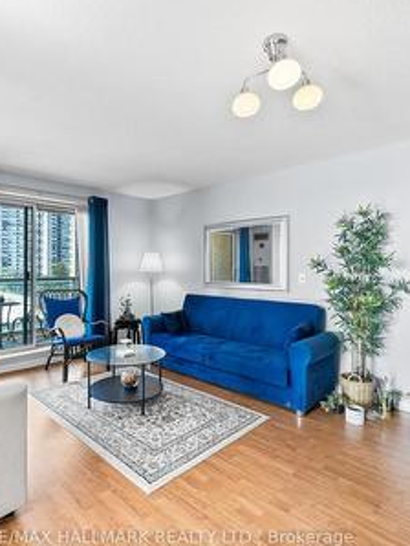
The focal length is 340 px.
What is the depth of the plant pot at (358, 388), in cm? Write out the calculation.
Edge pixels: (357, 373), (357, 405)
Actual size ≈ 28.5 cm
Size in pixels = 405 − 373 = 32 px
Depth = focal length × actual size ÷ size in pixels = 340 × 28.5 ÷ 32 = 302.8 cm
